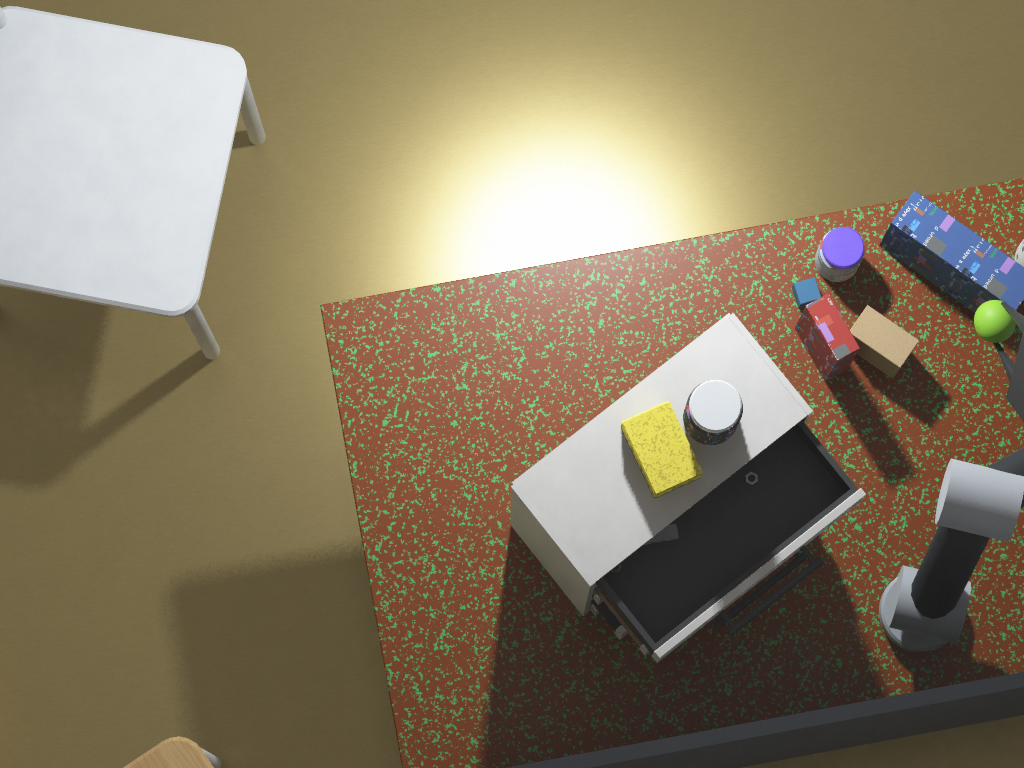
### the depth at the box at x=882, y=341, in meters?
4.64

### need width of the box at x=882, y=341
Use meters.
0.09

### How far does the camera sit from the cube at x=806, y=292, in meters?
4.71

